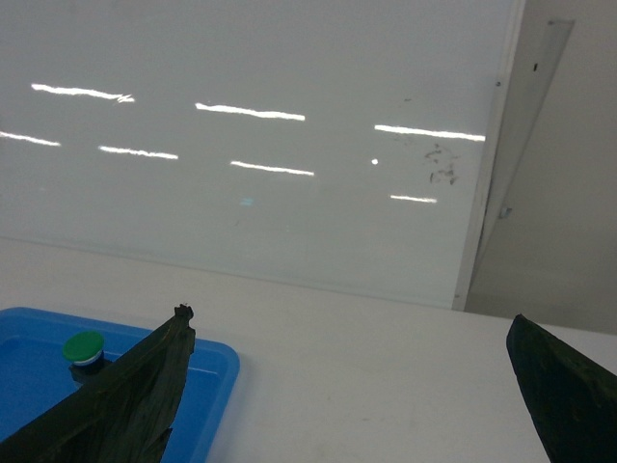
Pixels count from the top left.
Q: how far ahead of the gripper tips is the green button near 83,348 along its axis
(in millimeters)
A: The green button near 83,348: 199 millimeters.
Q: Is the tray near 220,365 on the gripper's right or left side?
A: Left, I think.
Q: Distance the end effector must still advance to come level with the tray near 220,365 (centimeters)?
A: 23.9 centimeters from the fingertips.
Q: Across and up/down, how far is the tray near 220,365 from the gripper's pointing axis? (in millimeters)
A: It's 125 millimeters left and 288 millimeters down.
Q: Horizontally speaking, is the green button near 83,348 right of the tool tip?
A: no
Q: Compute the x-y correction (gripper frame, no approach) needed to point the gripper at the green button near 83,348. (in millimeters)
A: Move 248 millimeters left and 222 millimeters down.
